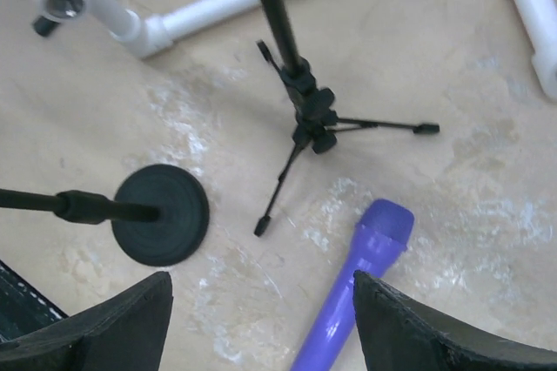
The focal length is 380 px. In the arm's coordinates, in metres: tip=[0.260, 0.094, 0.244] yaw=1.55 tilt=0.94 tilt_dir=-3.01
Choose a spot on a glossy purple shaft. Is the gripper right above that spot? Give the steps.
Glossy purple shaft: pixel (385, 221)
Going straight down, the gripper lands at: (310, 265)
Gap right in the picture ≈ 0.067 m
Gap up in the picture ≈ 0.038 m
Picture right, in the arm's axes = (cos(yaw), sin(yaw)) = (cos(1.55), sin(1.55)) = (0.021, 1.000)
Picture up, in the arm's axes = (-sin(yaw), cos(yaw)) = (-1.000, 0.021)
Move = gap right × picture right + gap up × picture up = 0.067 × (0.021, 1.000) + 0.038 × (-1.000, 0.021) = (-0.037, 0.068) m
New position = tip + move = (0.260, 0.094) + (-0.037, 0.068) = (0.223, 0.162) m
Distance to move = √((-0.037)² + 0.068²) = 0.077 m
Lined up (within 0.02 m)? 0.077 ≥ 0.02, so no
